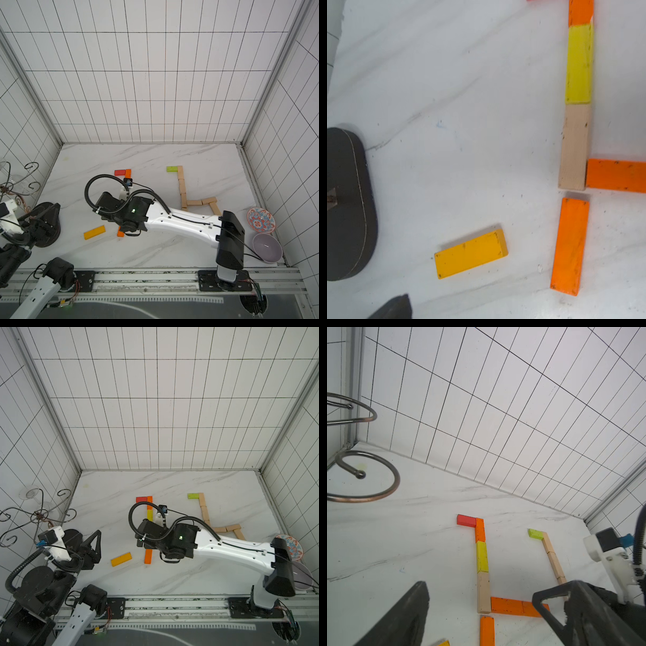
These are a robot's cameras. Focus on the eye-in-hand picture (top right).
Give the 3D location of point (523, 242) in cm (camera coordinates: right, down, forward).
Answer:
(4.4, 8.9, 29.7)

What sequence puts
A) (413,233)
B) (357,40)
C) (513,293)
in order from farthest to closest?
(357,40), (413,233), (513,293)

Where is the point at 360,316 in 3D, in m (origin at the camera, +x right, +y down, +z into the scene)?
(-0.166, 0.203, 0.401)

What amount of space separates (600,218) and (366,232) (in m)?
0.31

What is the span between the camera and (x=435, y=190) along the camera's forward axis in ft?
1.22

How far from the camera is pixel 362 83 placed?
0.48m

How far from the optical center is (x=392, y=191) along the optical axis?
409 mm

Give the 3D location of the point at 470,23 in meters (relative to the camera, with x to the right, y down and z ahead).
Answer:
(-0.019, -0.181, 0.387)

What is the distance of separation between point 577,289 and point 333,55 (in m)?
0.57

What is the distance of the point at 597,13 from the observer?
29.3 centimetres

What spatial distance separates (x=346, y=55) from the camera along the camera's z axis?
514 mm

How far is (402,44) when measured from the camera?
0.45 meters

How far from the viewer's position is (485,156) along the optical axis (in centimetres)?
34.2

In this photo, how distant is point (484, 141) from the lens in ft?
1.13

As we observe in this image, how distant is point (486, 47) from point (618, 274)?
0.31 meters

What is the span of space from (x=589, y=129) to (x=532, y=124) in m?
0.07

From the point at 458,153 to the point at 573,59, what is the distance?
0.18m

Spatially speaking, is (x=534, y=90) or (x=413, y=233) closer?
(x=534, y=90)

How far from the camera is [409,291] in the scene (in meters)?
0.37

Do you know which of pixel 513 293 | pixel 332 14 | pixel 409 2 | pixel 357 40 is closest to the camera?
pixel 513 293

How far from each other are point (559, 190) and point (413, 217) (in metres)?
0.21

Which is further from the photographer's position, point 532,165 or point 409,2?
point 409,2
